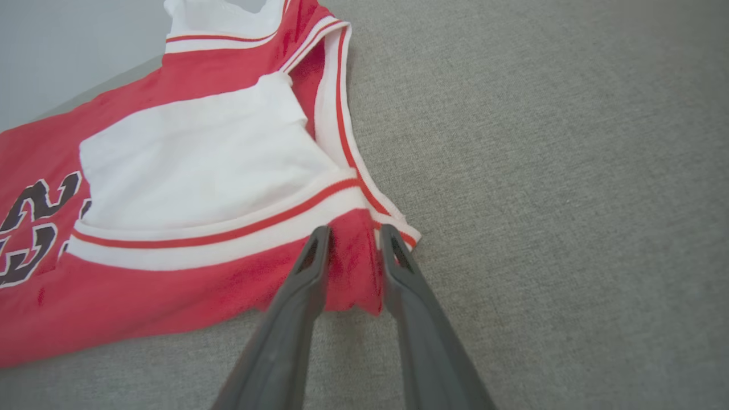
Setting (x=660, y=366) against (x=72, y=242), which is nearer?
(x=660, y=366)

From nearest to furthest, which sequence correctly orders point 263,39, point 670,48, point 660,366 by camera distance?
point 660,366
point 670,48
point 263,39

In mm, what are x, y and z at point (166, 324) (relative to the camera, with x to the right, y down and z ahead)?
(-96, 47, 132)

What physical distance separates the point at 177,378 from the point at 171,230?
6.9cm

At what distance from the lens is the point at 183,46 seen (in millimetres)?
225

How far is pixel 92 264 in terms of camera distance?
0.144m

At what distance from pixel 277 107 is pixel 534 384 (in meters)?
0.176

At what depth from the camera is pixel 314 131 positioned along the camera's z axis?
0.160 metres

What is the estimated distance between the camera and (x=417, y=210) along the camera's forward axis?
0.126 metres

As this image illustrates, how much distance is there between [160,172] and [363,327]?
0.141 metres

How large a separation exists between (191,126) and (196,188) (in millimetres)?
47

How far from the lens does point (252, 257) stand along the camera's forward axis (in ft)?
0.412

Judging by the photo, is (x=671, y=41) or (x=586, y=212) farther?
(x=671, y=41)

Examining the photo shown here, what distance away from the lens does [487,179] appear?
0.124 m

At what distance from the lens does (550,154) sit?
0.122 metres

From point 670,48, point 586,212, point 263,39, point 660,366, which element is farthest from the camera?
point 263,39

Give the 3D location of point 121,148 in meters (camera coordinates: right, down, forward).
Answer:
(-0.142, -0.045, 0.159)

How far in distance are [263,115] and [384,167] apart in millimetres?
81

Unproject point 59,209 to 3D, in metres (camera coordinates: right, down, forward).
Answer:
(-0.212, -0.011, 0.185)

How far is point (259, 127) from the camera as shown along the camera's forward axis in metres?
0.157

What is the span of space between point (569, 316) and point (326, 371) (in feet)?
0.299

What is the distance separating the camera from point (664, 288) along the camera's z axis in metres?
0.092

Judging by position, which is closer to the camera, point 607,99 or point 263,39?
point 607,99
